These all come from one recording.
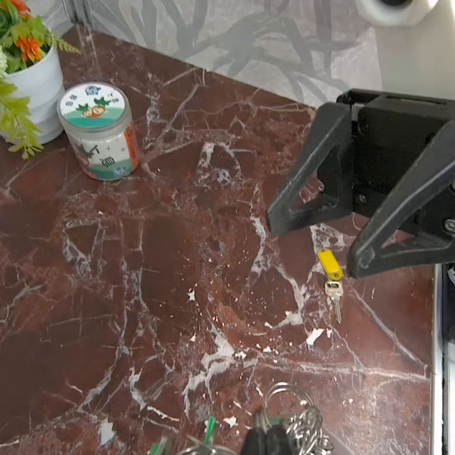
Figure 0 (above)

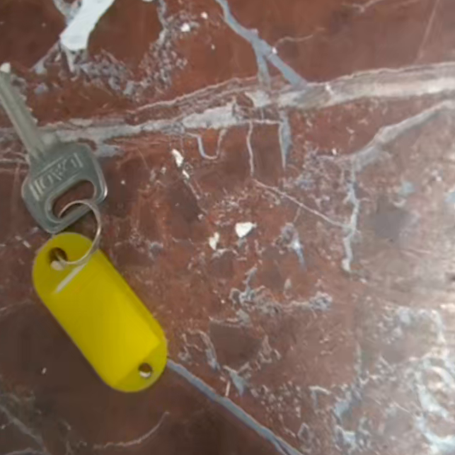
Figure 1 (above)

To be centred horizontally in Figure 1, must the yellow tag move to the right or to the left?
Right.
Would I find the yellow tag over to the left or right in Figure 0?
Right.
